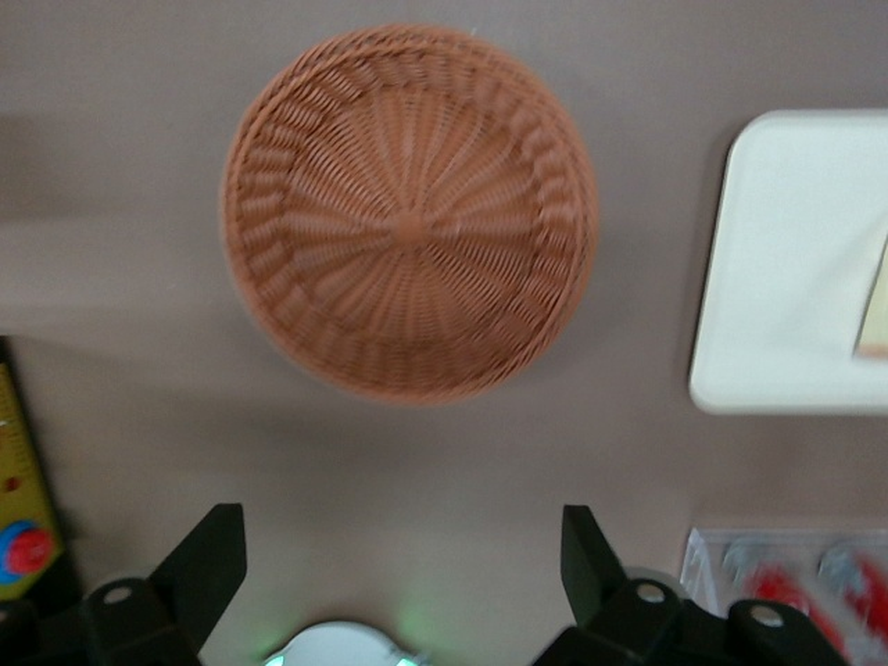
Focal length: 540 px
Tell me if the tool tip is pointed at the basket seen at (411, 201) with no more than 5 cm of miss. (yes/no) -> no
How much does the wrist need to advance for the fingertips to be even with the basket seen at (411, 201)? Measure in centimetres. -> around 31 cm
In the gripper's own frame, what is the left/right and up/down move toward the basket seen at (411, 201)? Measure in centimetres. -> 2 cm to the left, then 12 cm up
